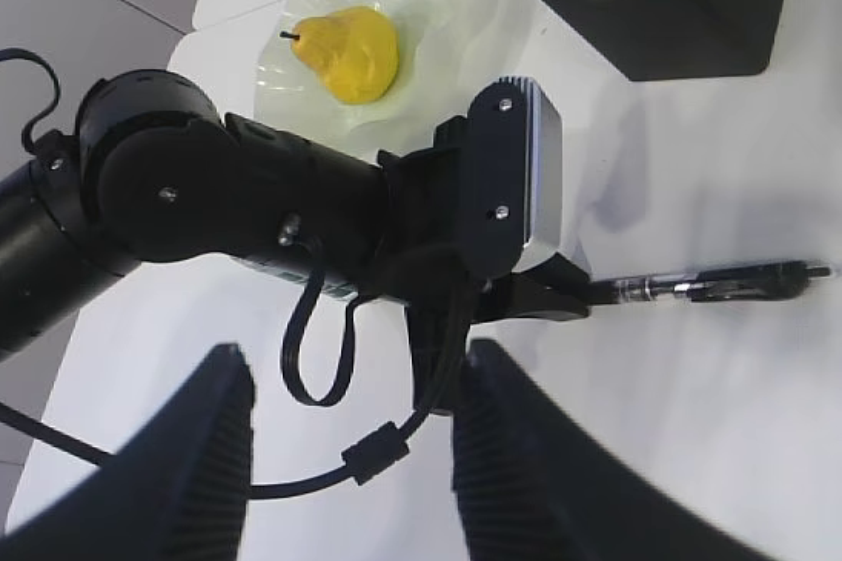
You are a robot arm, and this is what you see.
fingertips to the yellow pear = 45.0 centimetres
